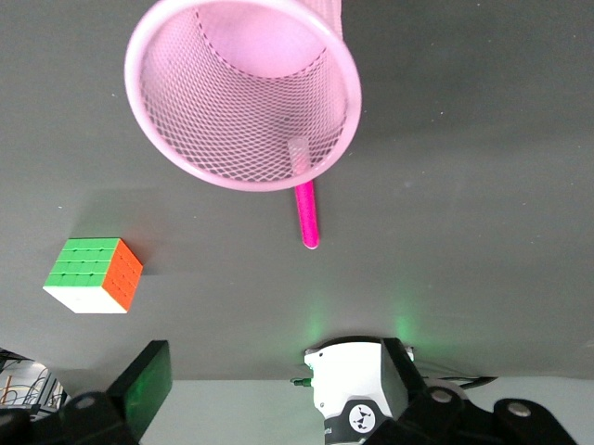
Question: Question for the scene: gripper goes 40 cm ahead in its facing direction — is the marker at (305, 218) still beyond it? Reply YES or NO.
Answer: NO

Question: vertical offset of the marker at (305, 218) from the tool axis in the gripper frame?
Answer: up 5.5 cm

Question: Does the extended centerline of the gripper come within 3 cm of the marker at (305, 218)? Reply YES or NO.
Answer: NO

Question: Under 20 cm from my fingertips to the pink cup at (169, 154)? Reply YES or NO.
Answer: YES

